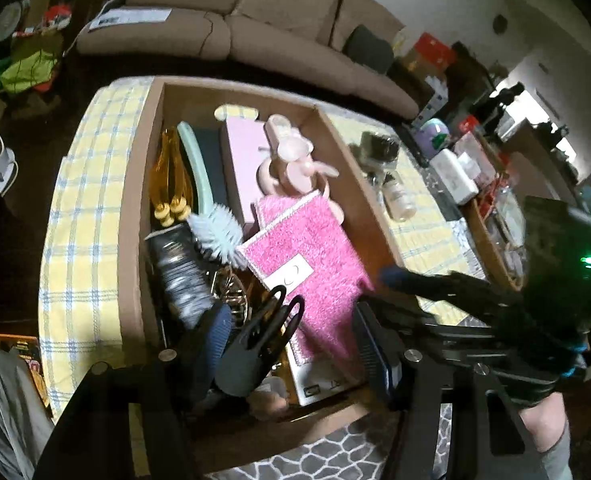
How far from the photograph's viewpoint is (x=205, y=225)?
198 millimetres

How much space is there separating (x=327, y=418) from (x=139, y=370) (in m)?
0.118

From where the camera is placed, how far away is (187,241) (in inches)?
5.84

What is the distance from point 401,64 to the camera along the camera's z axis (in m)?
1.375

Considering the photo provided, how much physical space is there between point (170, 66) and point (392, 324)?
991 millimetres

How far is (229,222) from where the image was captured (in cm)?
21.6

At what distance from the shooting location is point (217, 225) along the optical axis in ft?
0.676

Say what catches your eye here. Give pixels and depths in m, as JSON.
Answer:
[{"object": "checked-cloth bench", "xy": [80, 210], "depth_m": 0.186}, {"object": "cardboard box", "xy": [140, 178], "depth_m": 0.146}]

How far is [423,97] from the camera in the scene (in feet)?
4.320

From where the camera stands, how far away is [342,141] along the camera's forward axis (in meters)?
0.294

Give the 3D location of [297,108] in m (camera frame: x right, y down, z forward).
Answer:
(0.004, -0.185, 0.314)

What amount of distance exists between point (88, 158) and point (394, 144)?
0.507 metres

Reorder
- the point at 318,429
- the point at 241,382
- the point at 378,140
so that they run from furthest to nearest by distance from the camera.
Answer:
the point at 378,140 → the point at 241,382 → the point at 318,429

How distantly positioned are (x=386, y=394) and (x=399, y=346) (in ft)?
0.067

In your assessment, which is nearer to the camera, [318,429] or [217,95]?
[318,429]

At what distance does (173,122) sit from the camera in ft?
0.885

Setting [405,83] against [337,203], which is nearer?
[337,203]

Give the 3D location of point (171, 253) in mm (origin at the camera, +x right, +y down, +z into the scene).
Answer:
(-75, 8, 137)
